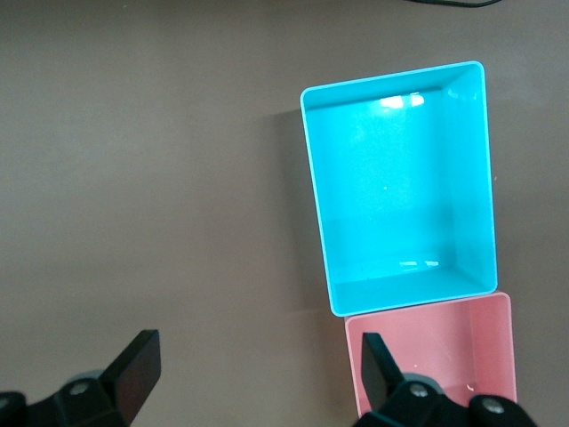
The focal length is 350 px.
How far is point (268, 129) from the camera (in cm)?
55.3
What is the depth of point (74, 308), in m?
0.598
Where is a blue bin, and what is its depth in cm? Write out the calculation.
Location: (397, 141)
Edges: (316, 202), (490, 176)
Size in pixels = √((490 - 316)² + (202 - 176)²) = 176 px
Real size ≈ 25.4 cm
Depth = focal length × real size / size in pixels = 350 × 25.4 / 176 = 50.5 cm
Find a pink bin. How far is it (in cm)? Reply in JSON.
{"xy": [457, 342], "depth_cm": 60.2}
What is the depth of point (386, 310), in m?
0.489
